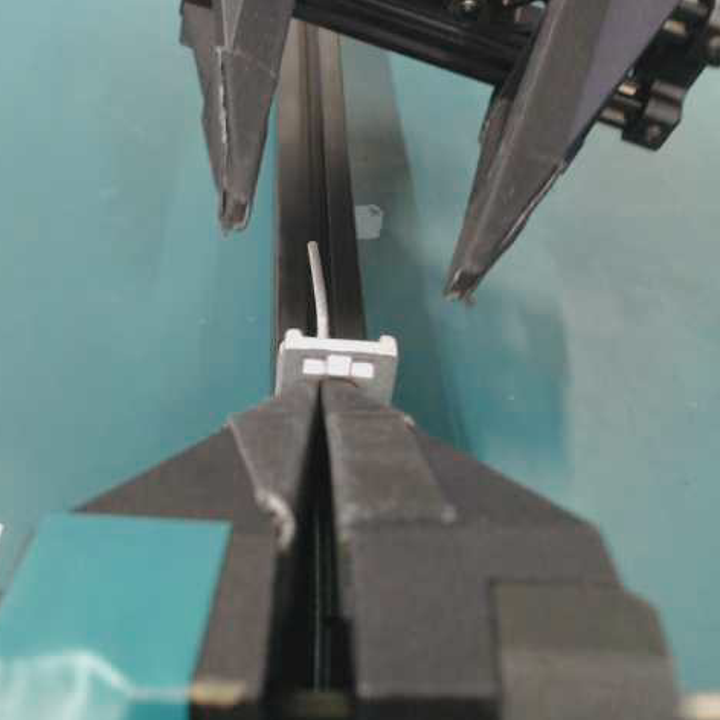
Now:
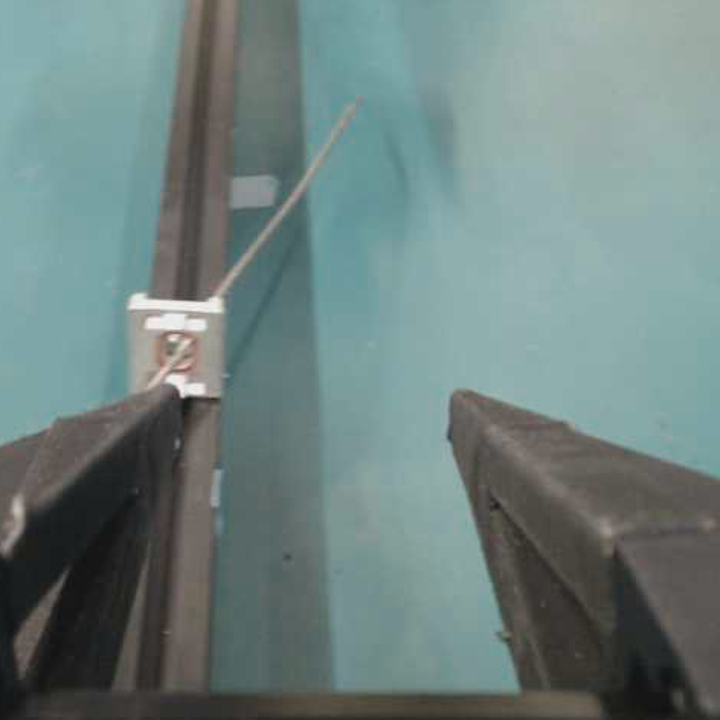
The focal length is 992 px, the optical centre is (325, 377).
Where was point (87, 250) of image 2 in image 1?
[180, 285]
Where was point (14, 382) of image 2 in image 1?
[105, 434]
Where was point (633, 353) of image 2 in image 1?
out of view
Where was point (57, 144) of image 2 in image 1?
[138, 167]
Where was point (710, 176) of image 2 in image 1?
out of view
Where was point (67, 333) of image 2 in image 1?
[163, 378]
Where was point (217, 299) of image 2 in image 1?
[389, 339]
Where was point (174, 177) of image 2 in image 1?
[292, 201]
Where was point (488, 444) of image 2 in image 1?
on the gripper
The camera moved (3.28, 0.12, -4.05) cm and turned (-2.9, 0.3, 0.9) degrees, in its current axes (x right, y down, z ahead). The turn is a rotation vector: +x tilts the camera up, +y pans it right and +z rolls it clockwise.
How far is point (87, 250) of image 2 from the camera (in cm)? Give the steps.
Match in image 1: (180, 285)
Lens distortion: small
Corrected for the turn = (180, 285) rotated by (2.9, -0.3, -0.9) degrees = (172, 236)
Disparity in x = 172 - 87 = 85 px
Pixels from centre = 172 - 325 = -153 px
Depth = (focal length · move right - pixels from centre · move ahead) / disparity = (992 · 3.28 - (-153) · (-4.05)) / 85 = (3253.76 - 619.65) / 85 = 2634.11 / 85 = 31.0 cm
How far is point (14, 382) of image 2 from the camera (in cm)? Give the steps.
Match in image 1: (105, 434)
Lens distortion: small
Corrected for the turn = (105, 434) rotated by (2.9, -0.3, -0.9) degrees = (100, 387)
Disparity in x = 100 - 14 = 86 px
Pixels from centre = 100 - 325 = -225 px
Depth = (focal length · move right - pixels from centre · move ahead) / disparity = (992 · 3.28 - (-225) · (-4.05)) / 86 = (3253.76 - 911.25) / 86 = 2342.51 / 86 = 27.2 cm
